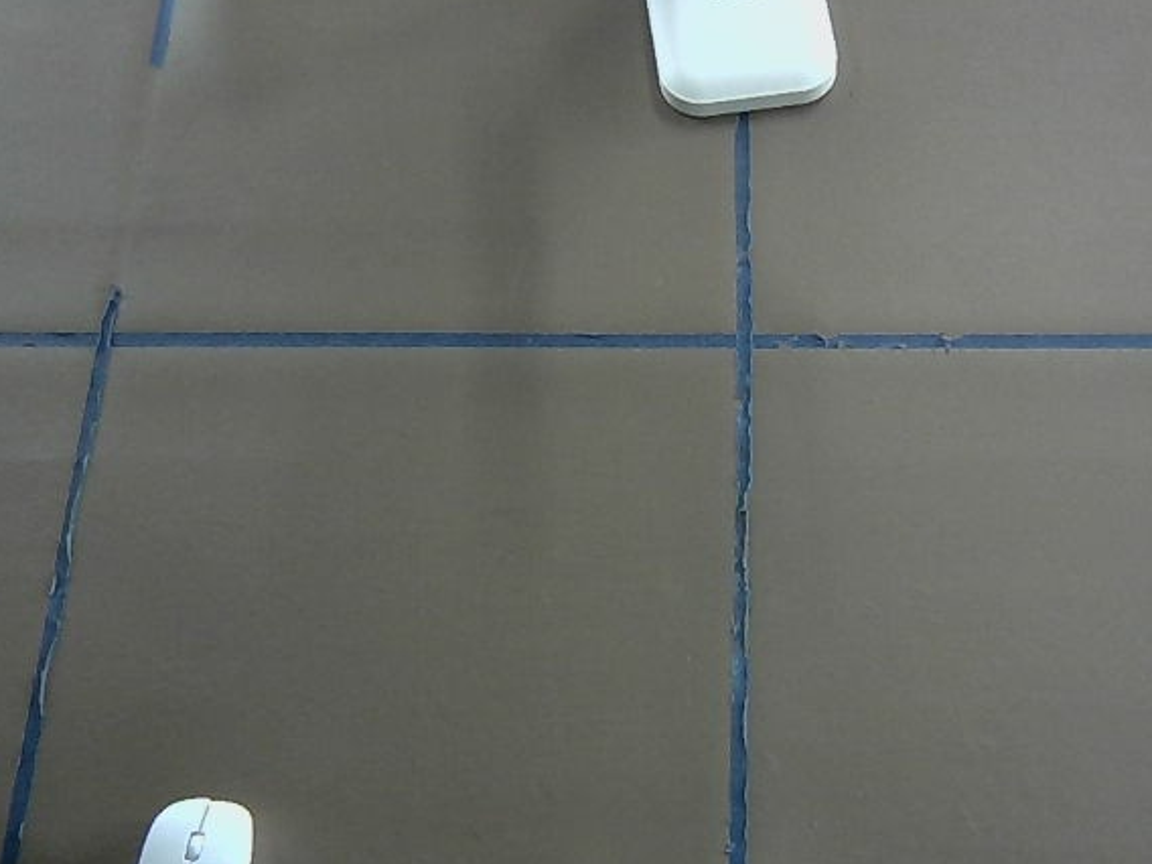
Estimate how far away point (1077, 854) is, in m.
0.787
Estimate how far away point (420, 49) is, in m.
0.977
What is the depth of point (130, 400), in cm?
88.5
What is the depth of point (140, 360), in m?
0.892
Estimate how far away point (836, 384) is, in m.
0.890
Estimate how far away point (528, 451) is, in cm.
87.2
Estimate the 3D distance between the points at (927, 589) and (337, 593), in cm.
35.3
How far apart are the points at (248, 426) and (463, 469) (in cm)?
13.9
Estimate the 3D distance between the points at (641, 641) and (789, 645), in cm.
8.7
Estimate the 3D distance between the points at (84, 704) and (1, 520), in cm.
13.2
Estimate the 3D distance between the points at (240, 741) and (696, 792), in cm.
26.3
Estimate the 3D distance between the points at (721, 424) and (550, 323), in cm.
13.0
